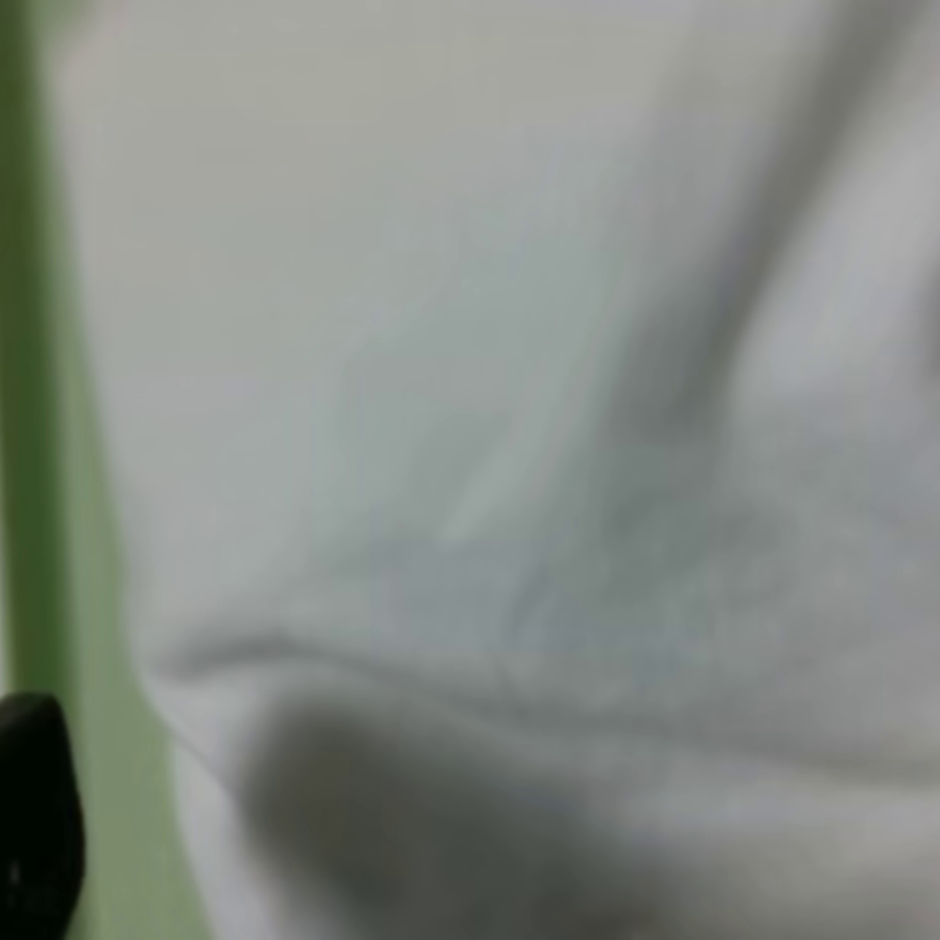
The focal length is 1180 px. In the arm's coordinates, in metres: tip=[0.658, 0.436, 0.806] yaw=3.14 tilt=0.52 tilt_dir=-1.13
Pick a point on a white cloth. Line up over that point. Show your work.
White cloth: pixel (617, 402)
Where the gripper would land: (636, 694)
Gap right in the image ≈ -0.002 m
Gap up in the image ≈ 0.046 m
Image right, in the arm's axes = (cos(yaw), sin(yaw)) = (cos(3.14), sin(3.14)) = (-1.000, 0.002)
Image up, in the arm's axes = (-sin(yaw), cos(yaw)) = (-0.002, -1.000)
Move = gap right × image right + gap up × image up = -0.002 × (-1.000, 0.002) + 0.046 × (-0.002, -1.000) = (0.002, -0.046) m
New position = tip + move = (0.658, 0.436) + (0.002, -0.046) = (0.660, 0.390) m
Distance to move = √(0.002² + (-0.046)²) = 0.046 m
Already lined up (within 0.02 m)? 0.046 ≥ 0.02, so no
